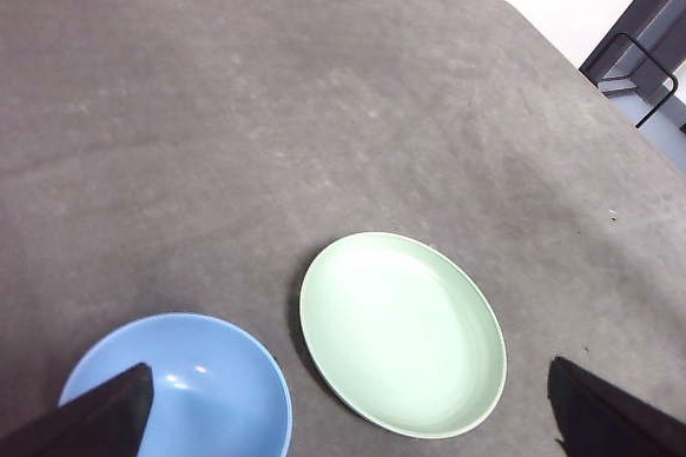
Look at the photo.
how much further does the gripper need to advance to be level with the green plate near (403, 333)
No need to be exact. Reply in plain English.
Around 33 centimetres forward.
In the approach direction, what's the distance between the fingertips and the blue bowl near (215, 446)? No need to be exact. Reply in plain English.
Something like 19 centimetres.
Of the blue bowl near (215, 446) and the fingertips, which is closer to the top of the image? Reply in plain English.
The fingertips are nearer the top of the image than the blue bowl near (215, 446).
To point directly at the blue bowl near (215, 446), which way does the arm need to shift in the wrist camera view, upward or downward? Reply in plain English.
Down, as the camera sees it.
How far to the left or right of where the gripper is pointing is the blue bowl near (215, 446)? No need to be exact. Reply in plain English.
9 centimetres left, roughly.
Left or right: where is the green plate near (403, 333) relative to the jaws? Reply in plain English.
I'm going with right.
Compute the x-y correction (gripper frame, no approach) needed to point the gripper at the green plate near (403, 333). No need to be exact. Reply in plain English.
Move the gripper 5 centimetres right and 18 centimetres down.
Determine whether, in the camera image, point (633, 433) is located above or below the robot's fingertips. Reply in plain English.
In the camera image, point (633, 433) is below the robot's fingertips.
